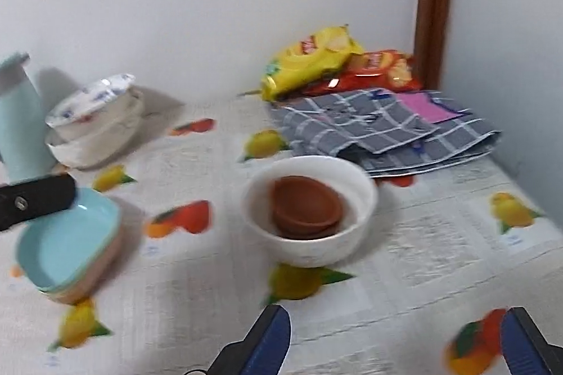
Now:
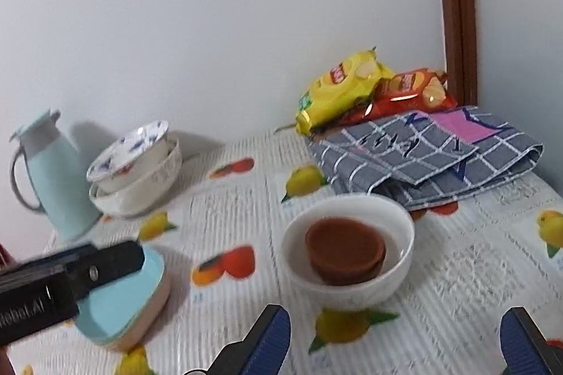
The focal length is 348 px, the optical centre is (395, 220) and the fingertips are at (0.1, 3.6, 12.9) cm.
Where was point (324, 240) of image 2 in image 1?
[285, 197]
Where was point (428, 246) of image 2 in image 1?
[384, 213]
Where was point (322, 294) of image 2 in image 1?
[279, 250]
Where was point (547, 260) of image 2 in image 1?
[498, 236]
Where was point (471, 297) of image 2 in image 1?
[423, 264]
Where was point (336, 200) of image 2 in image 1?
[299, 160]
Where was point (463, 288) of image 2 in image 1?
[416, 255]
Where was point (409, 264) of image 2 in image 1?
[368, 227]
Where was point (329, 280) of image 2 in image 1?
[288, 235]
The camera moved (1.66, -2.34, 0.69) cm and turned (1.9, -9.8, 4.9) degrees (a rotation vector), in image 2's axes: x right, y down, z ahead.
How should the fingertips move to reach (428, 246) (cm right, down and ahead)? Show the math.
Same point in image 1: (384, 213)
Lens distortion: small
Without the rotation = (384, 213) rotated by (-1.9, 9.8, -4.9) degrees = (444, 223)
Shift in y = 223 - 246 = -23 px
Pixels from centre = 223 - 220 = 3 px
Depth = (focal length * move down - pixels from centre * move ahead) / shift = (348 * (-2.34) - 3 * 0.69) / (-23) = (-814.32 - 2.07) / (-23) = -816.39 / (-23) = 35.5 cm
Right of the camera = (x - centre x) * depth / focal length = (428 - 395) * 35.5 / 348 = 3.4 cm
Down from the camera = (y - centre y) * depth / focal length = (246 - 220) * 35.5 / 348 = 2.7 cm
Offset = (right, down, depth) - fingertips = (3.4, 2.7, 35.5) - (0.1, 3.6, 12.9) = (3.3, -0.9, 22.6) cm
Would closing now pinch that exact spot? no
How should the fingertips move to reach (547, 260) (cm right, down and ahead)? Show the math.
Same point in image 1: (498, 236)
Lens distortion: too large to triangulate
Depth ~ 32.2 cm
Right of the camera ~ 15.2 cm
Down from the camera ~ 3.9 cm
Offset = (right, down, depth) - fingertips = (15.2, 3.9, 32.2) - (0.1, 3.6, 12.9) = (15.1, 0.3, 19.3) cm
Would closing now pinch that exact spot? no
